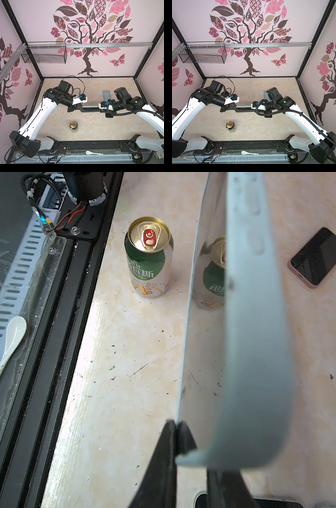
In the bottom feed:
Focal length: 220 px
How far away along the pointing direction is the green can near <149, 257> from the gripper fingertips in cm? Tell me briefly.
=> The green can near <149, 257>: 21.3 cm.
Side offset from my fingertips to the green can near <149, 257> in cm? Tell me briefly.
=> 5.8 cm left, approximately.
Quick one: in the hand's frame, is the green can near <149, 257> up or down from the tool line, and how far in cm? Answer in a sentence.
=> That's 1.9 cm up, gripper frame.
